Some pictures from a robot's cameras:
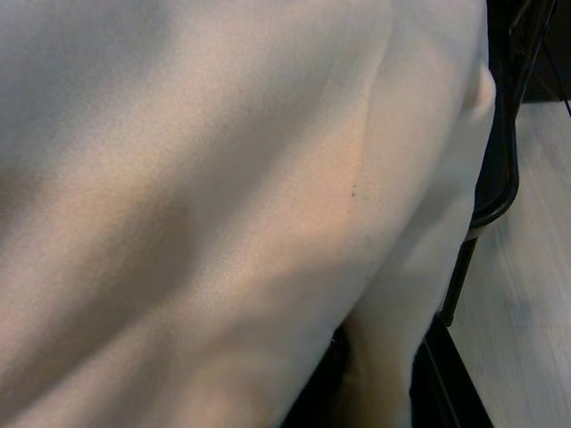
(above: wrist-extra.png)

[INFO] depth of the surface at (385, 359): 2.8 in.
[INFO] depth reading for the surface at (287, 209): 2.8 in.
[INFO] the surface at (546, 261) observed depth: 24.8 in.
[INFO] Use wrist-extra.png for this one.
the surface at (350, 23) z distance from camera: 3.3 in.
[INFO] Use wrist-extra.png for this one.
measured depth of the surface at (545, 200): 27.0 in.
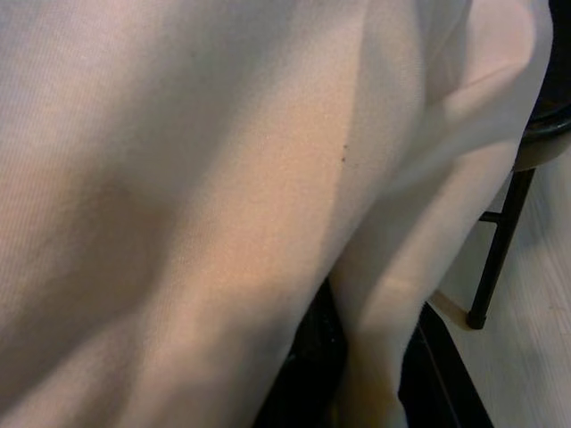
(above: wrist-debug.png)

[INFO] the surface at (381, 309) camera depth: 2.8 in.
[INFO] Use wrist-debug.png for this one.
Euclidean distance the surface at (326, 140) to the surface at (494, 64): 2.6 in.
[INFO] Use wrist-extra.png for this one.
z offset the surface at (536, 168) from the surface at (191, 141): 25.8 in.
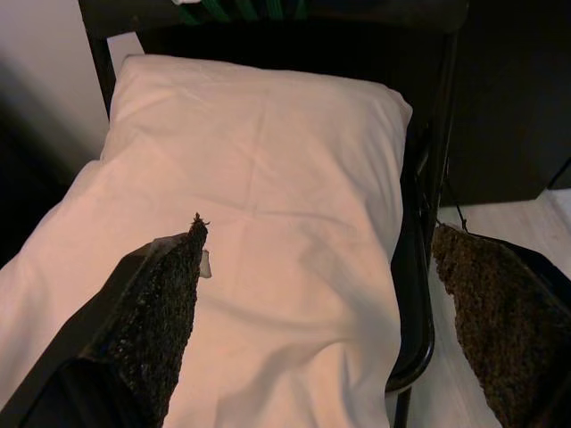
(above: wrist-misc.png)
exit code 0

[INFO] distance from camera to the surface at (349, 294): 10.4 in.
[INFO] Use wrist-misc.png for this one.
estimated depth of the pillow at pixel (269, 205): 10.9 in.
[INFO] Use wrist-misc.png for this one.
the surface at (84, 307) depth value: 2.6 in.
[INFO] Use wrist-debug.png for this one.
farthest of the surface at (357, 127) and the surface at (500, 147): The surface at (500, 147).
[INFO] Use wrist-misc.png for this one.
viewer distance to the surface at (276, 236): 10.4 in.
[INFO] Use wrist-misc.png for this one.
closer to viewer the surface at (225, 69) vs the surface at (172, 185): The surface at (172, 185).
